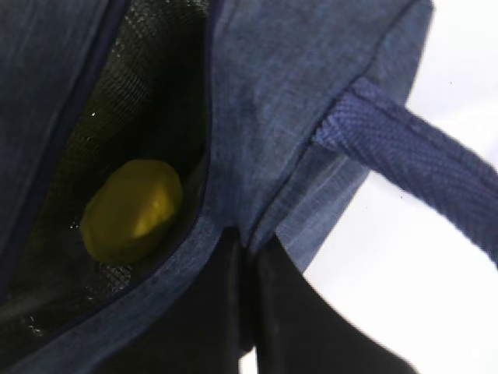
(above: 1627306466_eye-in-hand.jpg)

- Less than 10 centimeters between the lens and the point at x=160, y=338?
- Yes
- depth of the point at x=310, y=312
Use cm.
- About 7.4 centimeters.
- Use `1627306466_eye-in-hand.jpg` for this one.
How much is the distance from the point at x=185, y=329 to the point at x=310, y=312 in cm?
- Best guess: 2.4 centimeters.
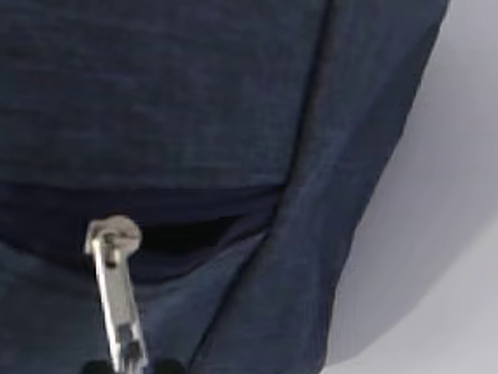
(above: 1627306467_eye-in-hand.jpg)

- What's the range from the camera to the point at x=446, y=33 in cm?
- Its depth is about 27.5 centimeters.
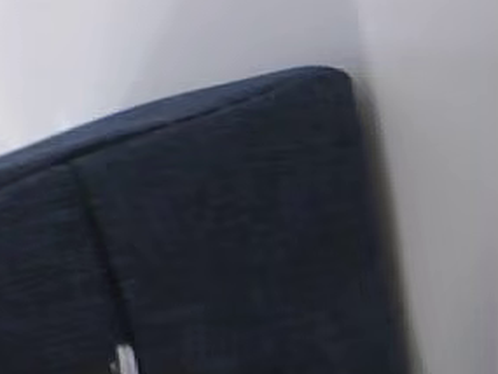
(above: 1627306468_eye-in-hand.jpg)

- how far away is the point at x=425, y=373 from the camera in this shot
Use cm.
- About 20.6 centimeters from the camera.
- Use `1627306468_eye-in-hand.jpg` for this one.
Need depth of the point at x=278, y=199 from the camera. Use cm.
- 20.3 centimeters.
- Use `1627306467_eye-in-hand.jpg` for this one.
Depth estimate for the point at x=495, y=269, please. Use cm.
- 24.6 centimeters or so.
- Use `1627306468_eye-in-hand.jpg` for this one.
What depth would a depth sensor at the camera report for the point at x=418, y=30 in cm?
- Its depth is about 19.5 centimeters.
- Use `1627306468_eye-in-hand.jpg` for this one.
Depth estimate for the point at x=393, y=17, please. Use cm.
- I'd say 20.0 centimeters.
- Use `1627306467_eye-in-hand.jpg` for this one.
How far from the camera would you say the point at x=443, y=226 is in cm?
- 25.6 centimeters or so.
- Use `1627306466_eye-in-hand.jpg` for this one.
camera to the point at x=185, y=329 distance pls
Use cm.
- Estimated at 6.8 centimeters.
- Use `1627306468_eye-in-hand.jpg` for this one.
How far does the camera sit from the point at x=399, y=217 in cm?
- Maybe 20.7 centimeters.
